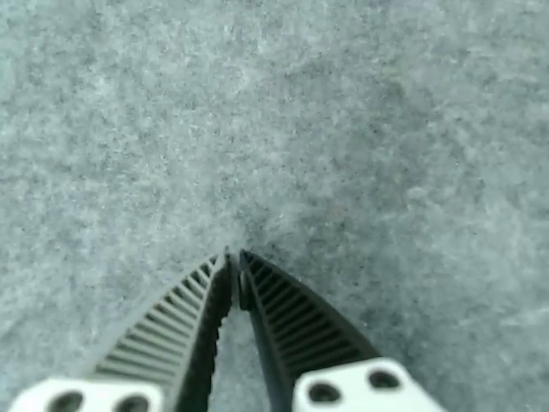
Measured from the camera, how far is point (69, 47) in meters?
0.163

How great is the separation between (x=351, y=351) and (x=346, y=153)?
91 mm

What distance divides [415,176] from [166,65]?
11.2 cm

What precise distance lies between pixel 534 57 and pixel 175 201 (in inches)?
6.56

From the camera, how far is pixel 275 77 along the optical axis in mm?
163

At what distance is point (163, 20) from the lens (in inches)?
6.58

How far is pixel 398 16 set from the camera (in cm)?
17.1

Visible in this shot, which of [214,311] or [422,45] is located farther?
[422,45]

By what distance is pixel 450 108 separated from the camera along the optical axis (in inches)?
6.39

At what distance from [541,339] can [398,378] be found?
0.347ft

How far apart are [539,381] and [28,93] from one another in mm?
226

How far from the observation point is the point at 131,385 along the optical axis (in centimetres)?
7.1

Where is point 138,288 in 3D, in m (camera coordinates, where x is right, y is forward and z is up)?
(-0.049, 0.142, -0.030)

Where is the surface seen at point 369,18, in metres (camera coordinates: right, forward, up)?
(0.042, 0.171, 0.083)

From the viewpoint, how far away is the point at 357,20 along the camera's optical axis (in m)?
0.170

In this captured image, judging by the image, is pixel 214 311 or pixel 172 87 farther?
pixel 172 87

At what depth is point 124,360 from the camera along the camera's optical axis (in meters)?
0.083

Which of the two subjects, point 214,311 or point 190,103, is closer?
point 214,311

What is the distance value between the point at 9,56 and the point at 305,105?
12.5 cm

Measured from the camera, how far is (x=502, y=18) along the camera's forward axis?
6.83 inches

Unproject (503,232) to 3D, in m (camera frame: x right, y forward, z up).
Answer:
(0.090, 0.152, -0.010)
